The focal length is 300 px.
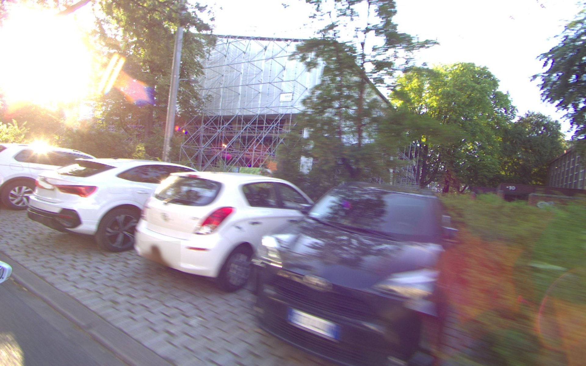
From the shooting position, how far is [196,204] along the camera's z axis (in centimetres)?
402

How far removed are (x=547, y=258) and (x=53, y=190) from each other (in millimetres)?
6861

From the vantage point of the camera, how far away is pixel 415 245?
264cm

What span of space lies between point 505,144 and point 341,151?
4527 cm

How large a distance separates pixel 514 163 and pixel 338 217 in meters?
47.6

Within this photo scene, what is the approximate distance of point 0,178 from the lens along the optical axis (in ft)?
23.8

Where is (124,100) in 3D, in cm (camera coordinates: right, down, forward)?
(-1370, -707, 2438)

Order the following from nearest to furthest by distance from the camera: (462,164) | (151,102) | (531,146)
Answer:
(151,102), (462,164), (531,146)

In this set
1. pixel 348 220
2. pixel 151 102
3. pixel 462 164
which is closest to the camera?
pixel 348 220

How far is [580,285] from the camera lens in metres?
2.66

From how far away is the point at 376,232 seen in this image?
10.1 feet

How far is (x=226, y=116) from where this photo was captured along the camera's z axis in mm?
30737

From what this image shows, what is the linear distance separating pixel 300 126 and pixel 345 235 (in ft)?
17.0

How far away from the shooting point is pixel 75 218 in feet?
15.1

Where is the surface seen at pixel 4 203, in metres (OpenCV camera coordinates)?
(-7.13, 0.30, 7.41)

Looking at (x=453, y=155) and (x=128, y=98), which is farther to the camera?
(x=453, y=155)

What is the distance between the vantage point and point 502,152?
4111cm

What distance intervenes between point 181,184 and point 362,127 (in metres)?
4.71

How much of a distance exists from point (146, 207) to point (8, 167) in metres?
5.81

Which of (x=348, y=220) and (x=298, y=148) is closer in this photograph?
(x=348, y=220)

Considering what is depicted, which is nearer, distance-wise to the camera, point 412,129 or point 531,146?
point 412,129

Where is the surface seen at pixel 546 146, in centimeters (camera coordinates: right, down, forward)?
(3381, -579, 4040)

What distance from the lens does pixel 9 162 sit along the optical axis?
7.47m
